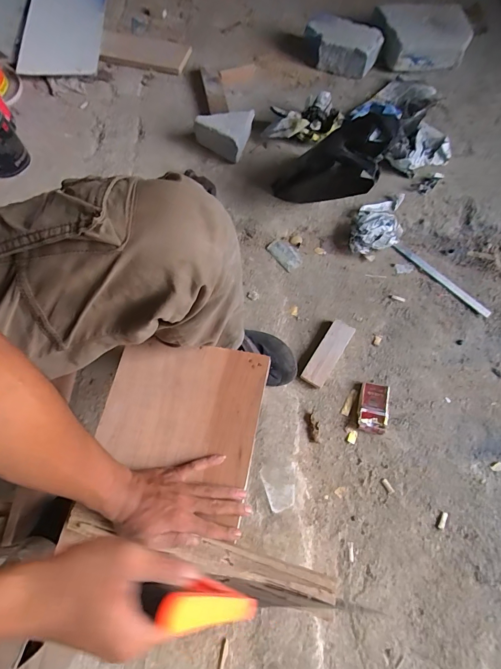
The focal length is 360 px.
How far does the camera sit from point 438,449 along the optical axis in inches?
28.38

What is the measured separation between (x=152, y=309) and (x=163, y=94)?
951 millimetres

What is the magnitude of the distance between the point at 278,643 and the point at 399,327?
2.110ft

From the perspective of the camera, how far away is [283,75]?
3.518 feet

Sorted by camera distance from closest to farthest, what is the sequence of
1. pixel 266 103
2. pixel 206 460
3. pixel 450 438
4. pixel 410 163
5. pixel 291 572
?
pixel 291 572 < pixel 206 460 < pixel 450 438 < pixel 410 163 < pixel 266 103

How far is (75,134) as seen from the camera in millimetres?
962

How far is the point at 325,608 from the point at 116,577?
0.291m

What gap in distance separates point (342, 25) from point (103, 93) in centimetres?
71.5

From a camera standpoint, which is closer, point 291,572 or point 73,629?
point 73,629

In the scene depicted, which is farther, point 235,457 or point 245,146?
point 245,146

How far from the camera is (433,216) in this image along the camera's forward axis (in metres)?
0.888

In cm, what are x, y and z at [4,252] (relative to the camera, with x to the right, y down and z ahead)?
(-20.4, -6.7, 29.8)

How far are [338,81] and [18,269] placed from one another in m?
1.092

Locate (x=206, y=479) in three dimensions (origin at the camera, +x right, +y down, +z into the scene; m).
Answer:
(-0.059, 0.196, 0.489)

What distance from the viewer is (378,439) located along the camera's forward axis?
722 millimetres

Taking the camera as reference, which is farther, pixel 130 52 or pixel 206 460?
pixel 130 52

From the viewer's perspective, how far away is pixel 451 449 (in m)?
0.721

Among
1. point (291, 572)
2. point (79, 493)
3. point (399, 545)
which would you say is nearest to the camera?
point (79, 493)

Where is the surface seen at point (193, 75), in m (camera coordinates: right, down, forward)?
(-0.162, -0.734, 1.024)

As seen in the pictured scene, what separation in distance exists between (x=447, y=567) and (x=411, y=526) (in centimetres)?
8.8

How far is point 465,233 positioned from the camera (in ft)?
2.941

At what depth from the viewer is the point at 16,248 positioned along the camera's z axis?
29.4cm

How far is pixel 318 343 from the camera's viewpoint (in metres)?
0.793
